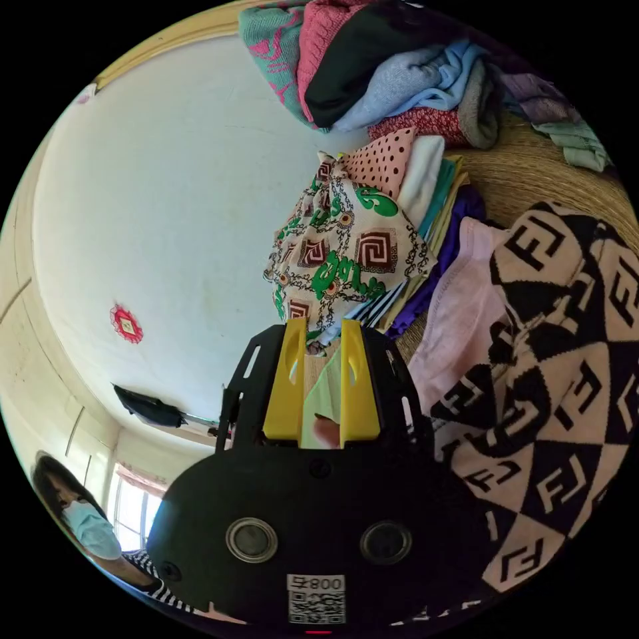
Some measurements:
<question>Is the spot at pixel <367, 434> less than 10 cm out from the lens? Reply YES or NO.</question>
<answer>YES.</answer>
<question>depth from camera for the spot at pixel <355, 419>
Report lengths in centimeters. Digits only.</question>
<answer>6.4</answer>
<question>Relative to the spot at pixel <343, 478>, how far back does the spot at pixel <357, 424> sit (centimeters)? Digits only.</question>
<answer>2.1</answer>
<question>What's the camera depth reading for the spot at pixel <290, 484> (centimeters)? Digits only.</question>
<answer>4.0</answer>
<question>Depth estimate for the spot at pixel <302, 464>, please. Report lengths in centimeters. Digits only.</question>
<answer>4.5</answer>
